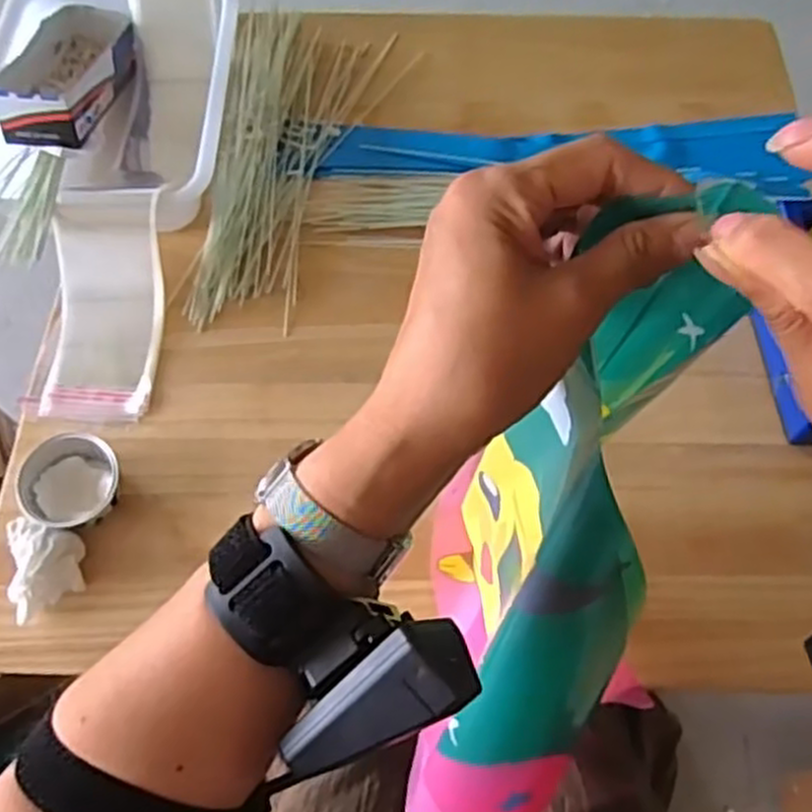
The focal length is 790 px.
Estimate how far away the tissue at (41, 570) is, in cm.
63.7
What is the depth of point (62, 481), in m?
0.655
